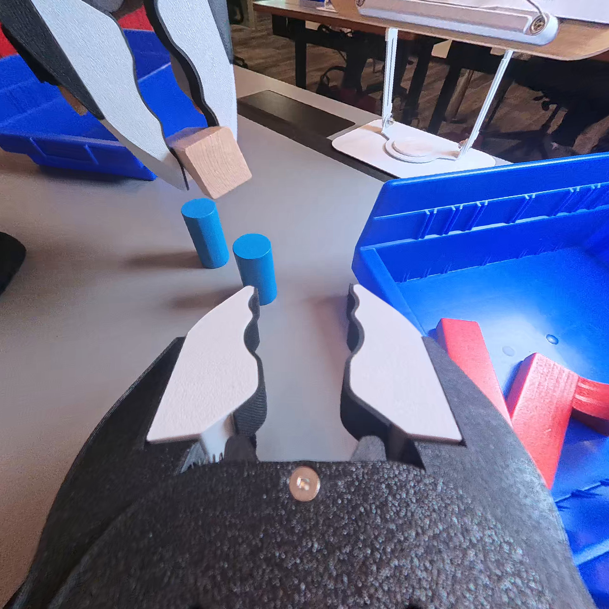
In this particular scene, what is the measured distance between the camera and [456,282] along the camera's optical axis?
25.7 centimetres

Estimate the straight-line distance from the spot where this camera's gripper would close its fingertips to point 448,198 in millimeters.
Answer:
142

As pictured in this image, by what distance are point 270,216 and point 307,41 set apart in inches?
83.21

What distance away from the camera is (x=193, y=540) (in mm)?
43

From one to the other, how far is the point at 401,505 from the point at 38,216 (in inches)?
17.66

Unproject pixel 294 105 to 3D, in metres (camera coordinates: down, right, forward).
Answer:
(-0.414, -0.020, 0.531)

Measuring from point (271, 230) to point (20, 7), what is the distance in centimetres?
21.6

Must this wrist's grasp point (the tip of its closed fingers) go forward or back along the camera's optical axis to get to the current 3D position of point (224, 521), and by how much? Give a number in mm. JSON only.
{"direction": "back", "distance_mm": 100}

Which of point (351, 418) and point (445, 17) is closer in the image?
point (351, 418)

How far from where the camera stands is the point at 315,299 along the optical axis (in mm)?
245

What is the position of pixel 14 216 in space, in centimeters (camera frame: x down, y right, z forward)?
(-10.5, -34.7, 30.6)

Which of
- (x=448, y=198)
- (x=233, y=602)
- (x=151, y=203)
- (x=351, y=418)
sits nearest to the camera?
(x=233, y=602)

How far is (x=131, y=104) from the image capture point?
13.3cm

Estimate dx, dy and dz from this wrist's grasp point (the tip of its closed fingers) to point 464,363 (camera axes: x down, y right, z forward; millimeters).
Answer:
(51, 117, 42)

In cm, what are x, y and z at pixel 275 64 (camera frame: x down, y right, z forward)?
(-312.4, -37.3, 332.2)

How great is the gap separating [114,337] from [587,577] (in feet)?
1.008

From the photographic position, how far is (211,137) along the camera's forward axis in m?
0.141

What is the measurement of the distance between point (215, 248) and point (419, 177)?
0.600 ft

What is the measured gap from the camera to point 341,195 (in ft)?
1.135

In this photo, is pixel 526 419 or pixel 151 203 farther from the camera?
pixel 151 203

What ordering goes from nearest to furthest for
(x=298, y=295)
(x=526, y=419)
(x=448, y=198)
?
(x=526, y=419) → (x=448, y=198) → (x=298, y=295)

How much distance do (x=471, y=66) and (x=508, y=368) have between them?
1.647m

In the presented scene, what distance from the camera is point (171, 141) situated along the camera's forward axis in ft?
0.542

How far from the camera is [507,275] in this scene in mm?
264

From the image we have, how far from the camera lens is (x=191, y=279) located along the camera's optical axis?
0.841 ft

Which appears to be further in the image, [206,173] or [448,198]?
[448,198]

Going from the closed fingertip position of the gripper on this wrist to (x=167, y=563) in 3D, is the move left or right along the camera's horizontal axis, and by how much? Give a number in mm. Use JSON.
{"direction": "left", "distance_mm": 21}
